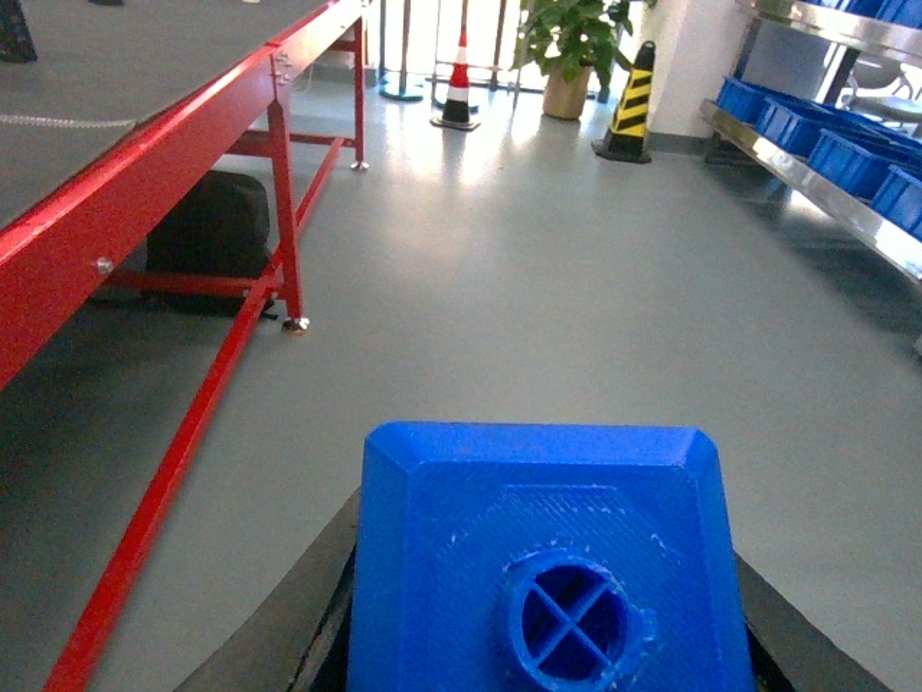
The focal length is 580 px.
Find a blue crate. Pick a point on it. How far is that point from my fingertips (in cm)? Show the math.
Where the fingertips would meet: pixel (523, 491), depth ≈ 10.0 cm
Blue crate: pixel (536, 558), depth ≈ 6.4 cm
Forward = object depth − fingertip depth = 6.4 − 10.0 = -3.6 cm
Right of the fingertips ≈ -0.2 cm
Down from the fingertips ≈ -0.1 cm
Total distance = √(forward² + right² + down²) = √((-3.6)² + (-0.2)² + (-0.1)²) = 3.6 cm
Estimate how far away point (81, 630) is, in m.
0.884
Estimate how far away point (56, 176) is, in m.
0.639
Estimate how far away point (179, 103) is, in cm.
89.5
